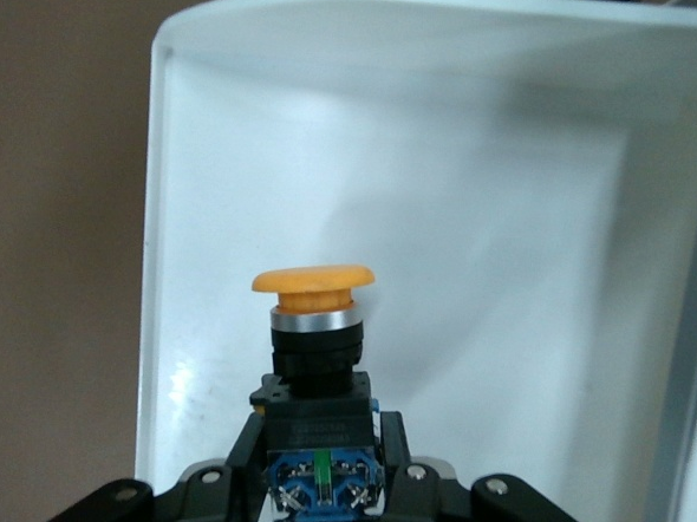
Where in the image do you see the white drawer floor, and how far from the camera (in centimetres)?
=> (x=506, y=220), 23.5 cm
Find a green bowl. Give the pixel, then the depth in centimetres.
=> not in the image
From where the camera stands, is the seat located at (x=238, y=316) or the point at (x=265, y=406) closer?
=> not visible
